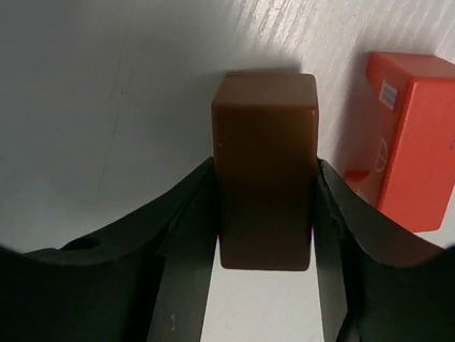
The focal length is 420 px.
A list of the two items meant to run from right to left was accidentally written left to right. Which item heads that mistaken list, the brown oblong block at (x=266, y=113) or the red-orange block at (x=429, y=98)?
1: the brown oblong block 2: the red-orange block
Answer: 1
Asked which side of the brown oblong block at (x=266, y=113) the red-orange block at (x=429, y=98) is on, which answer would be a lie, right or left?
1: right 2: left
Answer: 2
